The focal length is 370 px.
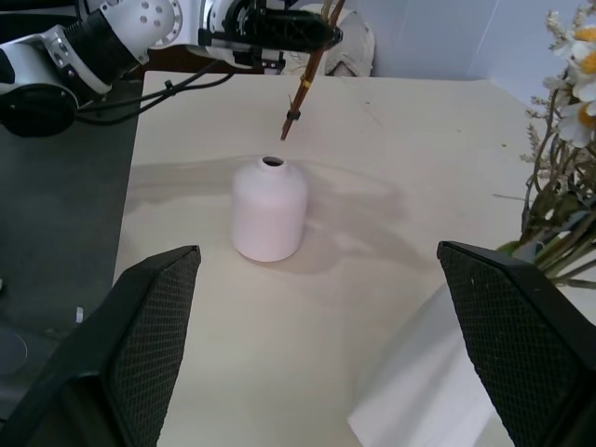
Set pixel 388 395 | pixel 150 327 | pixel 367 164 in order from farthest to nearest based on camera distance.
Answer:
pixel 367 164 → pixel 388 395 → pixel 150 327

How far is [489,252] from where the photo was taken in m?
0.086

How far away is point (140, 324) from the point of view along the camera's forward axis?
6.4 centimetres

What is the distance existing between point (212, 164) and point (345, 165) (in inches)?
7.17

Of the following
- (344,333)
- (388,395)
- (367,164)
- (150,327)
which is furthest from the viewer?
(367,164)

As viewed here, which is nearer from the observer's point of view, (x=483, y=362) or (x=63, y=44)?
(x=483, y=362)

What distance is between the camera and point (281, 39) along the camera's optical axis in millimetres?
285

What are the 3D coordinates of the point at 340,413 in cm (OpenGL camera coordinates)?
(3.5, -13.6, -25.8)

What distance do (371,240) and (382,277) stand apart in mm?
53

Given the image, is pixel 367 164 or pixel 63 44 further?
pixel 367 164

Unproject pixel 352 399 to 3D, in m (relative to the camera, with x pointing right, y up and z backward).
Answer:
(0.045, -0.130, -0.268)

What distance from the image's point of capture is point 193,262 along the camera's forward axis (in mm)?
93

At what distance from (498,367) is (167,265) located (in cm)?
7.3

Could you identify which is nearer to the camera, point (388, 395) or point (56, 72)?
point (388, 395)

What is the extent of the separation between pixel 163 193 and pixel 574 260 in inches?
15.10

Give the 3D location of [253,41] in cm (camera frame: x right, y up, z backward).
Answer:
(-3.1, 14.8, -29.7)

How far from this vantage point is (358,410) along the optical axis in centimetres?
24.7

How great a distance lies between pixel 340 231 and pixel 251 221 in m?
0.119

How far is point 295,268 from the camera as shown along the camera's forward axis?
36.0 cm

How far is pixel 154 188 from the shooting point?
426 mm

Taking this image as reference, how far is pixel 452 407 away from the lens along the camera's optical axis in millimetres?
184

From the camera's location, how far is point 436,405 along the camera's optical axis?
18.7cm

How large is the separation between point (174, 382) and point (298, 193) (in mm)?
252
